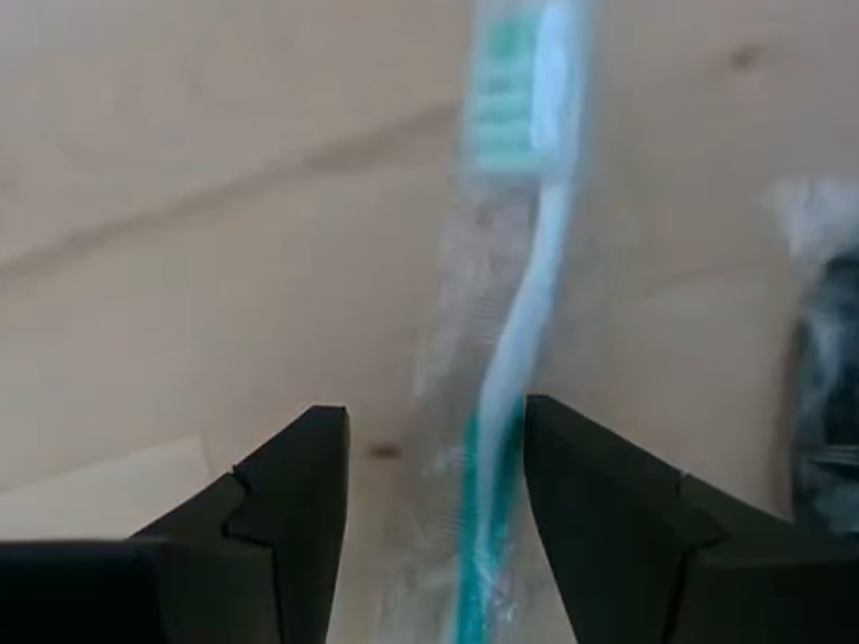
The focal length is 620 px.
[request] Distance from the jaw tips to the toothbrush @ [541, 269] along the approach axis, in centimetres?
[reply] 1.9 cm
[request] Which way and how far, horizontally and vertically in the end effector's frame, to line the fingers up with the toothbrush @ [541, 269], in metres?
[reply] 0.022 m to the right, then 0.022 m up
